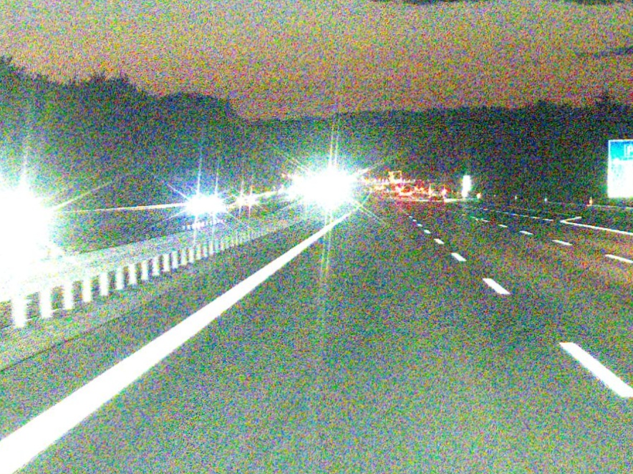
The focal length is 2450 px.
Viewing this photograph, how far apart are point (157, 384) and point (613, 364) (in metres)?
4.64

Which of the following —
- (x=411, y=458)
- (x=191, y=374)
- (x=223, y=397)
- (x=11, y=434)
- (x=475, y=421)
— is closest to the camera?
(x=411, y=458)

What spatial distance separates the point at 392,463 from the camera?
44.5 feet

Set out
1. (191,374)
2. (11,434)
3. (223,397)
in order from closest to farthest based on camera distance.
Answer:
(11,434) < (223,397) < (191,374)

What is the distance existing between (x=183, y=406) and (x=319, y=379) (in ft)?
8.74

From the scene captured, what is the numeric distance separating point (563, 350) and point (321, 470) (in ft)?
33.4

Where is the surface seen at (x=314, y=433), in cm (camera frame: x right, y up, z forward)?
(-1, -121, 1517)

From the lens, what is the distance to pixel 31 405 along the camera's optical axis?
16805 mm

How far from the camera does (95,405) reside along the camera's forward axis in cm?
1698

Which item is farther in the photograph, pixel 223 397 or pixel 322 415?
pixel 223 397

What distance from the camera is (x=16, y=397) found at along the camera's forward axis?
1748cm

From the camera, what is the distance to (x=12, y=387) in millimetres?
18150

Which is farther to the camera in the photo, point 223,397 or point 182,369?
point 182,369

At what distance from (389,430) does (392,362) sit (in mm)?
5932

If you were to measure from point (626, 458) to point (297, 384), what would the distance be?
5.21m

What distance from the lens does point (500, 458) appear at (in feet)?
45.7

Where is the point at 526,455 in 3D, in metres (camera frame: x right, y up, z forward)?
(1.21, -1.25, 14.14)

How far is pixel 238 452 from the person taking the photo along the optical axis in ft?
46.4

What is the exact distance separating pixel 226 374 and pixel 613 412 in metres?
3.79

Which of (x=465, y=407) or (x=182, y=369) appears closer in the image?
(x=465, y=407)

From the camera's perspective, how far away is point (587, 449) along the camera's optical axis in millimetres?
14446

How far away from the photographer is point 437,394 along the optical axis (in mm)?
18170

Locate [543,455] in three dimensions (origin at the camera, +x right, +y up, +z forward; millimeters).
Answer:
(1294, -1238, 13932)
